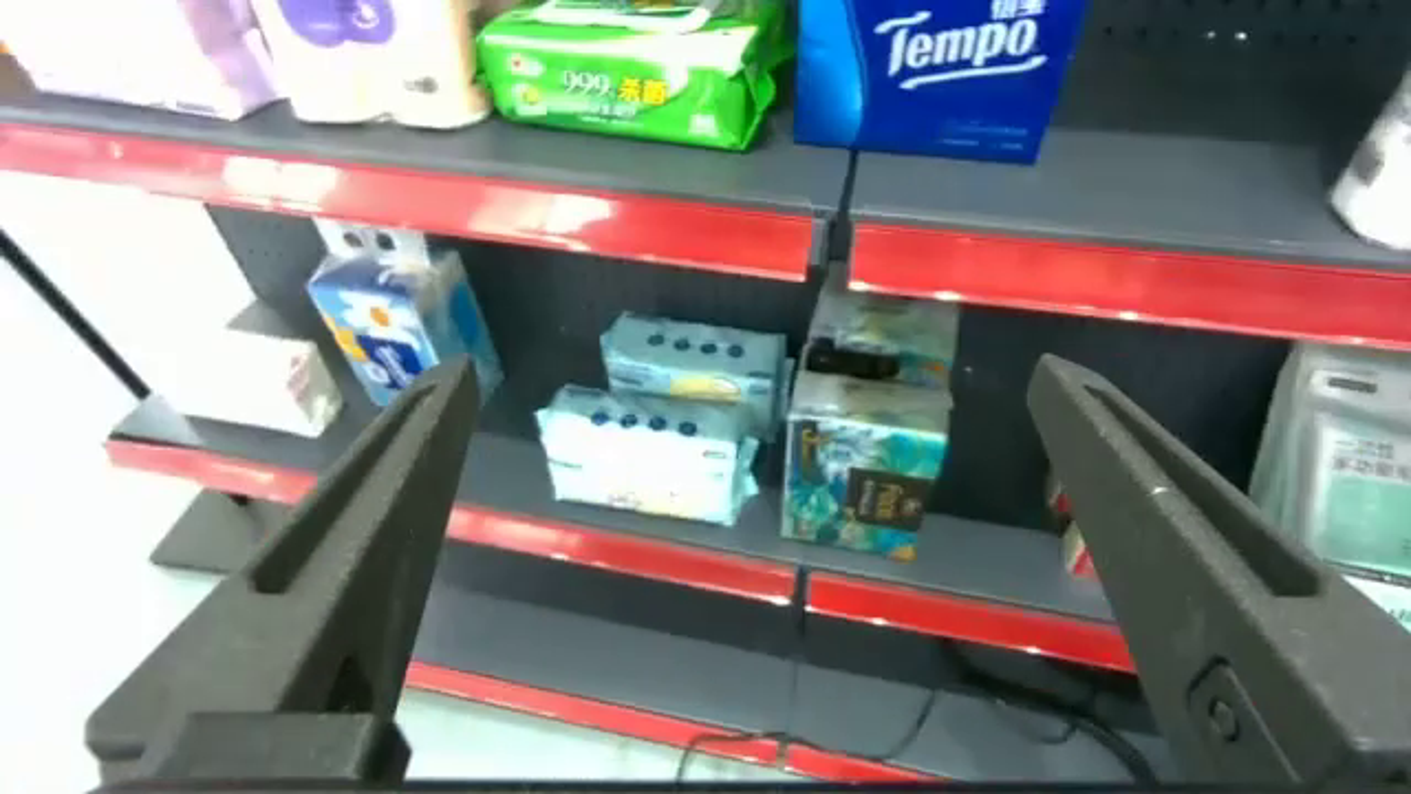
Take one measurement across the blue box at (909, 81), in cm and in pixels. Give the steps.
Actual span ≈ 15.5 cm
Endpoints: (796, 81), (1061, 81)
Apparent span = 1061 - 796 = 265 px
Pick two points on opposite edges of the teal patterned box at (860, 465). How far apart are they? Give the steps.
Actual span ≈ 12.6 cm
Endpoints: (788, 457), (937, 475)
Apparent span = √((937 - 788)² + (475 - 457)²) = 150 px
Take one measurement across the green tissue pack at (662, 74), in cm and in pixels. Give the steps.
Actual span ≈ 19.3 cm
Endpoints: (486, 74), (770, 74)
Apparent span = 770 - 486 = 284 px
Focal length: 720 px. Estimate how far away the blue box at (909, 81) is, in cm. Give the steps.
Depth = focal length × actual span / apparent span = 720 × 15.5 / 265 = 42.1 cm
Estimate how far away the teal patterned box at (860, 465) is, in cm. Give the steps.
Depth = focal length × actual span / apparent span = 720 × 12.6 / 150 = 60.5 cm
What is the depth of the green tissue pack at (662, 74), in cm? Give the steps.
Depth = focal length × actual span / apparent span = 720 × 19.3 / 284 = 48.9 cm
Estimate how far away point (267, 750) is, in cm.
6.1
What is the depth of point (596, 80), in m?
0.475
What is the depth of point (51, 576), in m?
1.321
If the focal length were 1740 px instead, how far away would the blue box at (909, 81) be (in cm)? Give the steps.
Depth = focal length × actual span / apparent span = 1740 × 15.5 / 265 = 101.8 cm
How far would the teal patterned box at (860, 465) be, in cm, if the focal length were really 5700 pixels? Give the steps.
Depth = focal length × actual span / apparent span = 5700 × 12.6 / 150 = 478.8 cm
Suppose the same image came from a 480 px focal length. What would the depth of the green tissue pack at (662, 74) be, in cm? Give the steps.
Depth = focal length × actual span / apparent span = 480 × 19.3 / 284 = 32.6 cm
